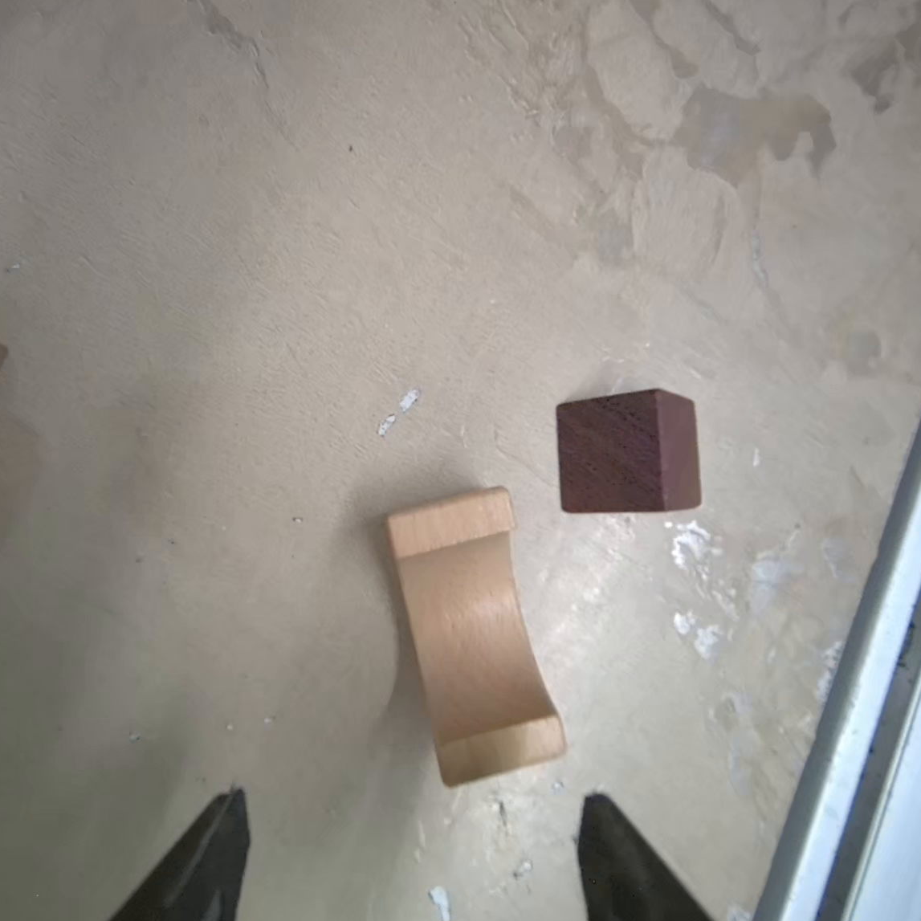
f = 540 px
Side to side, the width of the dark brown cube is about 3.8 cm.
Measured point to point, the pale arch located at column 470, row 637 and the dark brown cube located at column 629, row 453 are 6.2 cm apart.
